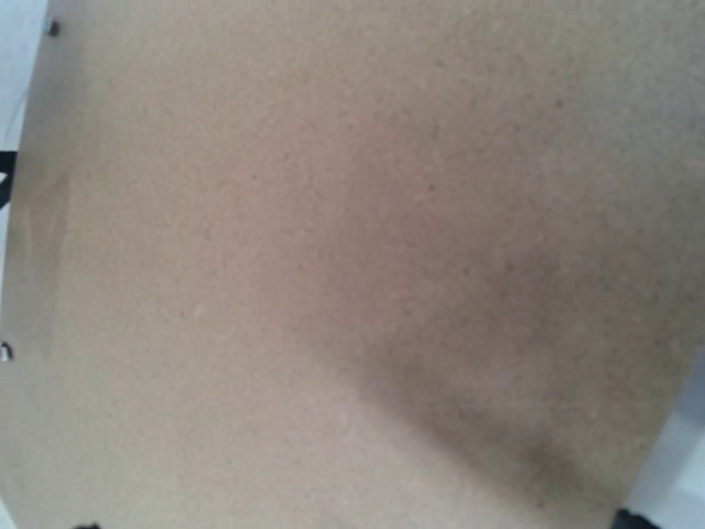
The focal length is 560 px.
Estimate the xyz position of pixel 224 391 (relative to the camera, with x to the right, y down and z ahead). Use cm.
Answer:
(-3.9, 4.1, 17.5)

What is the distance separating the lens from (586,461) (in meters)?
0.107

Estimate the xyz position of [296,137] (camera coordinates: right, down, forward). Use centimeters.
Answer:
(-1.4, -3.5, 15.3)

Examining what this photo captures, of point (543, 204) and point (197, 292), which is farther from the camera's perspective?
point (197, 292)

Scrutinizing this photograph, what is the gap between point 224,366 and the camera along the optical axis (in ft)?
0.574

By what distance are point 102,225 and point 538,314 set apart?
0.589ft

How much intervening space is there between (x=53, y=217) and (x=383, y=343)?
0.195 m

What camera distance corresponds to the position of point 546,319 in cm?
11.2

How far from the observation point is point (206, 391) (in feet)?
0.594

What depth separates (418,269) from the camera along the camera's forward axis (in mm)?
130

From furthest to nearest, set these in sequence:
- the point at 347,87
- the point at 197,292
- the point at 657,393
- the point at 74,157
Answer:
the point at 74,157 > the point at 197,292 > the point at 347,87 > the point at 657,393

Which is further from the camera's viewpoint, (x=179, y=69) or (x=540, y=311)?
(x=179, y=69)

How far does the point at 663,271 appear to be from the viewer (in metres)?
0.098

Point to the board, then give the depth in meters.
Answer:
(353, 220), 0.141 meters

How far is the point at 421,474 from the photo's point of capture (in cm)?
13.0

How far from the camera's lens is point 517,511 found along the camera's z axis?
11.4cm

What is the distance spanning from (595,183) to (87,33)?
0.733 feet

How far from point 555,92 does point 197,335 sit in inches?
5.22
